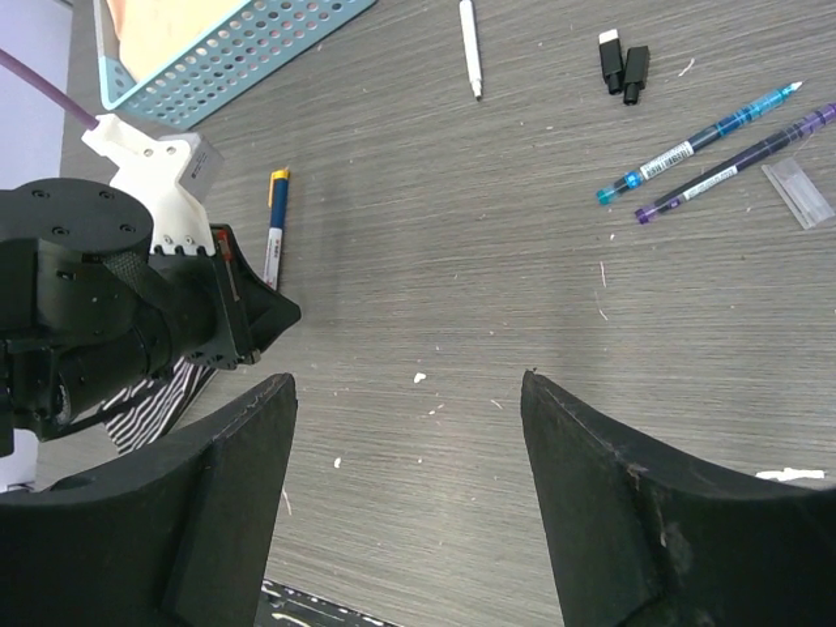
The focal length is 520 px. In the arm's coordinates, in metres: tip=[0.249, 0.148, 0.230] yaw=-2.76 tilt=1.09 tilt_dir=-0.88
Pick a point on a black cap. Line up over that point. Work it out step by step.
Black cap: at (636, 65)
Where the gripper would land: (576, 385)
Error right in the picture ≈ 0.051 m
Error up in the picture ≈ 0.198 m
Picture right, in the arm's axes = (cos(yaw), sin(yaw)) = (cos(-2.76), sin(-2.76)) = (-0.928, -0.372)
Picture up, in the arm's axes = (-sin(yaw), cos(yaw)) = (0.372, -0.928)
Move = error right × picture right + error up × picture up = 0.051 × (-0.928, -0.372) + 0.198 × (0.372, -0.928) = (0.026, -0.203) m
Goal = tip + move = (0.249, 0.148) + (0.026, -0.203) = (0.275, -0.055) m
Length of the move = √(0.026² + (-0.203)²) = 0.205 m
Lined up before the move (within 0.02 m)? 0.205 ≥ 0.02, so no
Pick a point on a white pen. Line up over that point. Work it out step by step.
White pen: at (477, 84)
Where the gripper would land: (576, 385)
Error right in the picture ≈ -0.058 m
Error up in the picture ≈ 0.223 m
Picture right, in the arm's axes = (cos(yaw), sin(yaw)) = (cos(-2.76), sin(-2.76)) = (-0.928, -0.372)
Picture up, in the arm's axes = (-sin(yaw), cos(yaw)) = (0.372, -0.928)
Move = error right × picture right + error up × picture up = -0.058 × (-0.928, -0.372) + 0.223 × (0.372, -0.928) = (0.137, -0.185) m
Goal = tip + move = (0.249, 0.148) + (0.137, -0.185) = (0.386, -0.037) m
Length of the move = √(0.137² + (-0.185)²) = 0.230 m
Lined up before the move (within 0.02 m)? 0.230 ≥ 0.02, so no
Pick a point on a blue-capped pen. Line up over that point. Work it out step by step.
Blue-capped pen: at (277, 199)
Where the gripper would land: (576, 385)
Error right in the picture ≈ -0.257 m
Error up in the picture ≈ 0.171 m
Picture right, in the arm's axes = (cos(yaw), sin(yaw)) = (cos(-2.76), sin(-2.76)) = (-0.928, -0.372)
Picture up, in the arm's axes = (-sin(yaw), cos(yaw)) = (0.372, -0.928)
Move = error right × picture right + error up × picture up = -0.257 × (-0.928, -0.372) + 0.171 × (0.372, -0.928) = (0.302, -0.063) m
Goal = tip + move = (0.249, 0.148) + (0.302, -0.063) = (0.551, 0.085) m
Length of the move = √(0.302² + (-0.063)²) = 0.309 m
Lined up before the move (within 0.02 m)? 0.309 ≥ 0.02, so no
